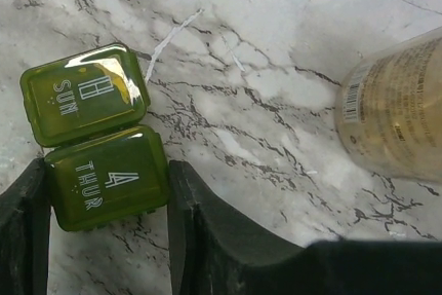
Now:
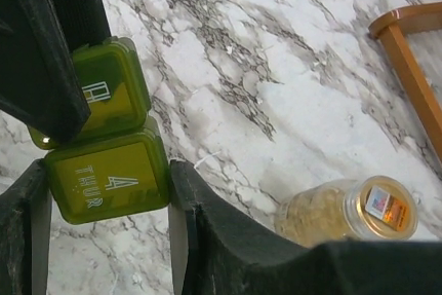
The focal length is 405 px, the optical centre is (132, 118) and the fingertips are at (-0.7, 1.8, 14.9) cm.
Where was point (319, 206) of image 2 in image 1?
[437, 82]
